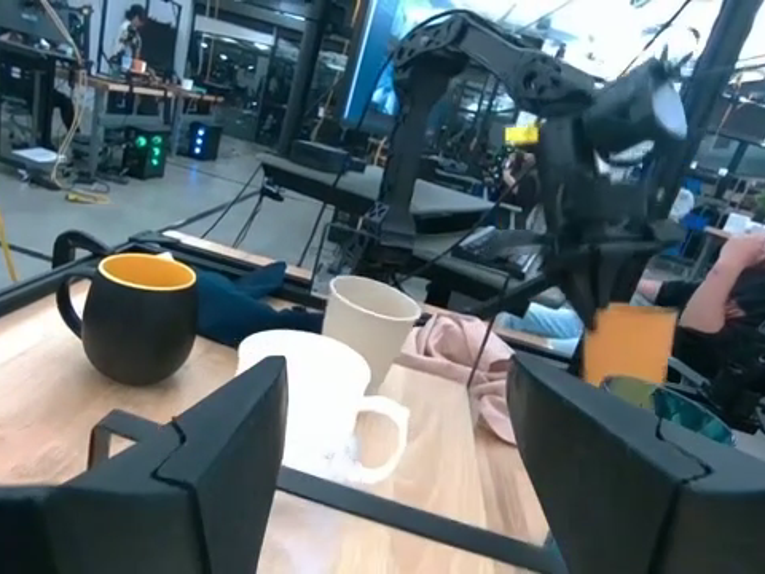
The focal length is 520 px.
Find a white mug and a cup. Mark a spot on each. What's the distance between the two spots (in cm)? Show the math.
White mug: at (375, 324), depth ≈ 45.9 cm
Cup: at (134, 329), depth ≈ 46.1 cm
Offset in the image plane ≈ 21.5 cm
Depth offset = 46.1 − 45.9 = 0.2 cm
Straight-line distance = √(offset in the image plane² + depth offset²) = √(21.5² + 0.2²) = 21.5 cm
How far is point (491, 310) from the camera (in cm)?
82.0
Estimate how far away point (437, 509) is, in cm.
38.8
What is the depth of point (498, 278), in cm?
102.8
